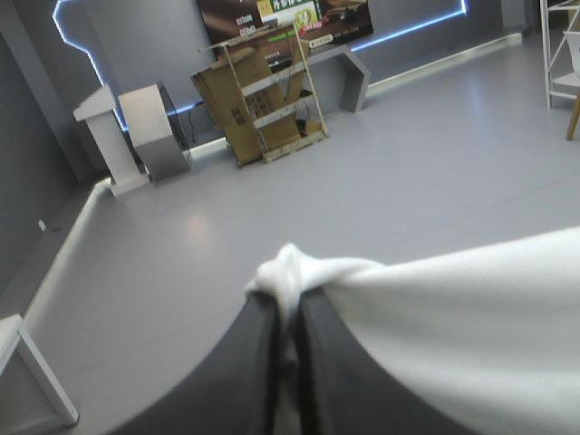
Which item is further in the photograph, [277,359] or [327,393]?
[277,359]

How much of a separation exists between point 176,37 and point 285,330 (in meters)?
5.272

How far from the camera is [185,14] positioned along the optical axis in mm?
4859

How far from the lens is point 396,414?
6.3 centimetres

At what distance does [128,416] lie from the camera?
2.119 m

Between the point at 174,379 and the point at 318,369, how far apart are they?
7.875 ft

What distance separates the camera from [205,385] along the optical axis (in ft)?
0.234

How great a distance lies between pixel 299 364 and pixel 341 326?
19mm

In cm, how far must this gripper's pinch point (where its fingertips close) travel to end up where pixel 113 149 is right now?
546.6

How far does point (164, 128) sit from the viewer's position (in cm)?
501.7

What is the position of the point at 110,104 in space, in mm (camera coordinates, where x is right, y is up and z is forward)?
(-1950, 1005, 4995)

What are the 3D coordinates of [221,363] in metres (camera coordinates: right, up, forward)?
(-0.011, -0.030, 0.079)

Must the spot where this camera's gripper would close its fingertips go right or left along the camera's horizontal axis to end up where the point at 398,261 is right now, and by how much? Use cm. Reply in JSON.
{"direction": "right", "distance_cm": 60.2}

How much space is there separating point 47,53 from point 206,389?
225.13 inches

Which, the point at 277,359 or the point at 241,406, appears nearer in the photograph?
the point at 241,406

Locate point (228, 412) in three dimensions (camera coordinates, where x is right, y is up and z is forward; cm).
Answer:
(-0.8, -3.0, 6.3)

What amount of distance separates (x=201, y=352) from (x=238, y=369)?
2439 millimetres

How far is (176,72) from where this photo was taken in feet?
16.572

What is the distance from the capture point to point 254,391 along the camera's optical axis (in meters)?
0.070

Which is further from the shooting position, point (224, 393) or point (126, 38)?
point (126, 38)

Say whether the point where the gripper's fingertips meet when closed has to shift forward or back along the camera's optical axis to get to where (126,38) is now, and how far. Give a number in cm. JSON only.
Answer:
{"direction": "forward", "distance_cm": 474.4}

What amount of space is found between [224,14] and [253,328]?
516.7 cm

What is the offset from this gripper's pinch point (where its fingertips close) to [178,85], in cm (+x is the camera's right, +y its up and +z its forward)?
(-122.0, 127.8, 498.4)

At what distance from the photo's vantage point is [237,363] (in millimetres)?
78

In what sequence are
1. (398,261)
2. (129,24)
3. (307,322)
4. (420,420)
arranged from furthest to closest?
(129,24) > (398,261) > (307,322) > (420,420)

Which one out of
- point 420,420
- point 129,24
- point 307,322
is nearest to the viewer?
point 420,420

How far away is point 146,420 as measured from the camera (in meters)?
0.061
